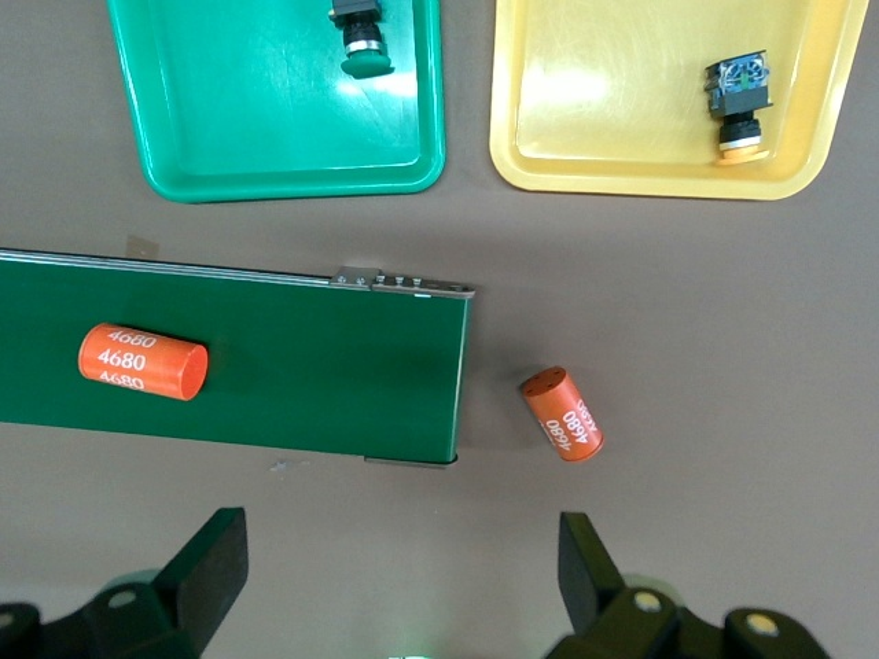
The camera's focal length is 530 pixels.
Query: Where does the orange cylinder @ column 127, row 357 lie, in centimeters, relative to the point between the gripper's closed fingertips? Use camera axes x right, y down, z forward.
Result: (-24.0, -3.9, 25.5)
